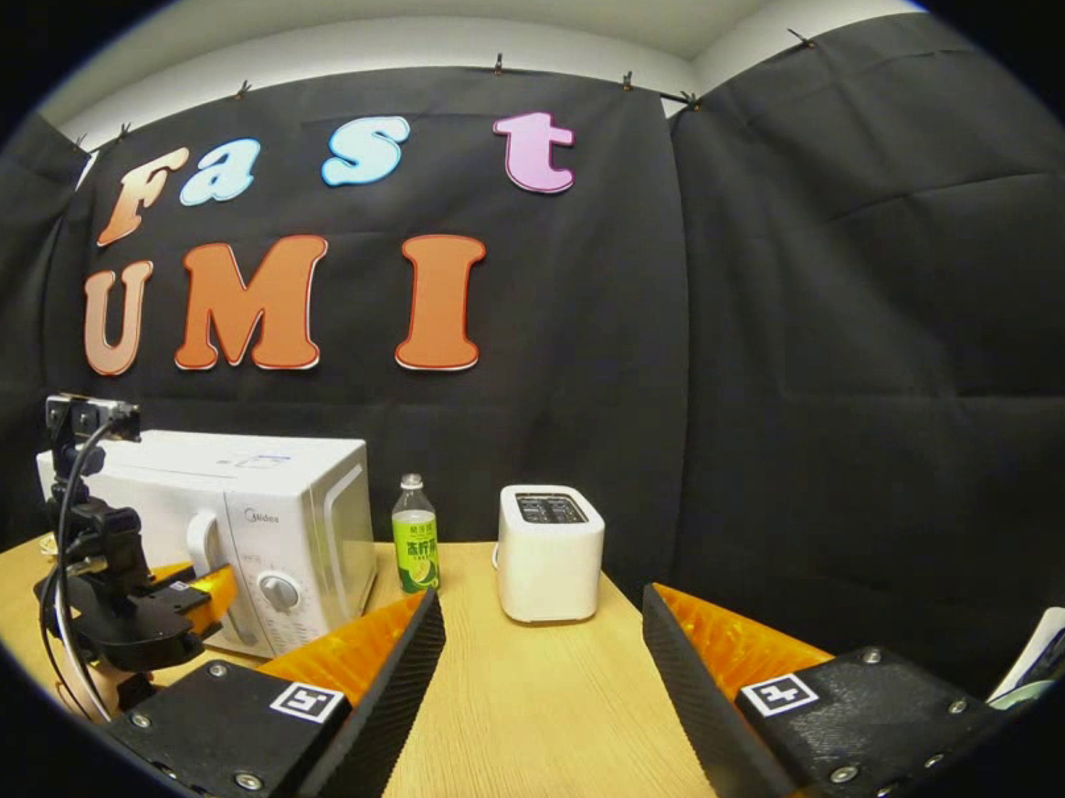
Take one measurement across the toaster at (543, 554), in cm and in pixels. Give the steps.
Real size ≈ 12.9 cm
Edge pixels: (495, 550), (601, 560)
Size in pixels = √((601 − 495)² + (560 − 550)²) = 106 px
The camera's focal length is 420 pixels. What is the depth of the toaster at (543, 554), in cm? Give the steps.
Depth = focal length × real size ÷ size in pixels = 420 × 12.9 ÷ 106 = 51.1 cm
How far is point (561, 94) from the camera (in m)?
0.85
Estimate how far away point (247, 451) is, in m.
0.43
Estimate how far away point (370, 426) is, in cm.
78.8
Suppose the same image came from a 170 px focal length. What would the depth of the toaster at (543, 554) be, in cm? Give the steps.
Depth = focal length × real size ÷ size in pixels = 170 × 12.9 ÷ 106 = 20.7 cm
